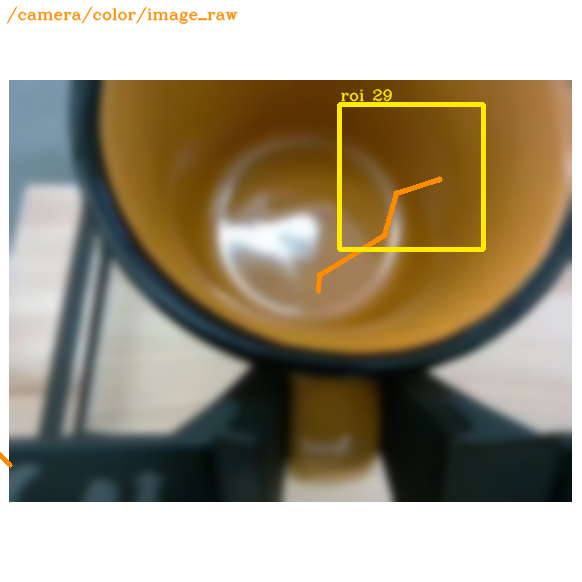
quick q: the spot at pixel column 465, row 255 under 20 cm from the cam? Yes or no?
Yes.

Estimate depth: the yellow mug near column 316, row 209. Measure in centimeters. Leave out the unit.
12.9

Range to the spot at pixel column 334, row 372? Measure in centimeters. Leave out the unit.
6.9

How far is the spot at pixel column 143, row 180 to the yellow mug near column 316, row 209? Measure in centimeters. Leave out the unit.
5.7

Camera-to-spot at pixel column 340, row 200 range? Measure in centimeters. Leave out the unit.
12.9

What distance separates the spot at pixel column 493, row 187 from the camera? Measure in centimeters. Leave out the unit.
10.0

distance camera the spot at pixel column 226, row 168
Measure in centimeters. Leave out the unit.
13.0

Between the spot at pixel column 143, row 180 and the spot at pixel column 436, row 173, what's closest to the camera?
spot at pixel column 143, row 180

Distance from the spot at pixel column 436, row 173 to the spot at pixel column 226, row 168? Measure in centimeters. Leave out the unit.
6.8

